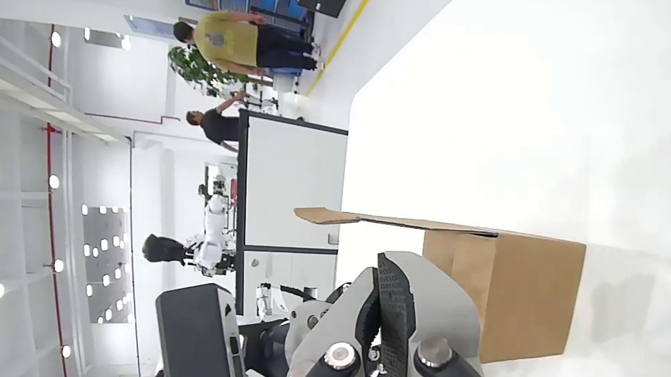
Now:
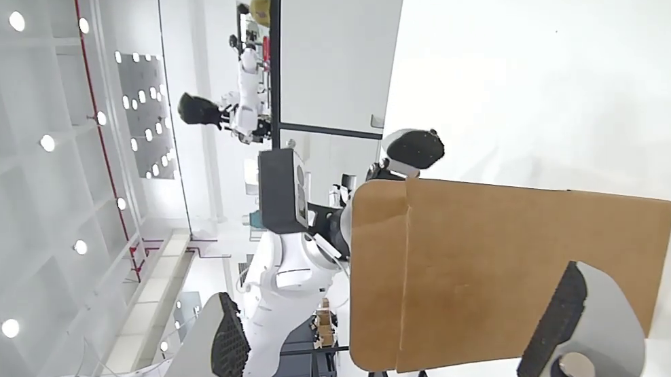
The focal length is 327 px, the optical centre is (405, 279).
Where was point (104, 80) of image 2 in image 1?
[67, 230]
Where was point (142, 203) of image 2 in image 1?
[90, 350]
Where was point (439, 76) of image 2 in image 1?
[380, 190]
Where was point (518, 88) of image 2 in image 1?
[436, 184]
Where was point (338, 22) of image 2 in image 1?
[297, 165]
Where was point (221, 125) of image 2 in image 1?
[184, 261]
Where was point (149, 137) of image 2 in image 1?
[106, 282]
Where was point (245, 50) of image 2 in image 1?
[212, 196]
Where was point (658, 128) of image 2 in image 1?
[526, 183]
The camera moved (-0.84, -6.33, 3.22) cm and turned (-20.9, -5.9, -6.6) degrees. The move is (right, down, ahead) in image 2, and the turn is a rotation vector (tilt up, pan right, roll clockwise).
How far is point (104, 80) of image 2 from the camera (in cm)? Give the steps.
Same point in image 1: (67, 230)
Lens distortion: too large to triangulate
Depth by eye ≈ 475.8 cm
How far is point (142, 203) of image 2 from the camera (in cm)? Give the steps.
Same point in image 1: (90, 350)
Lens distortion: too large to triangulate
Depth by eye ≈ 557.6 cm
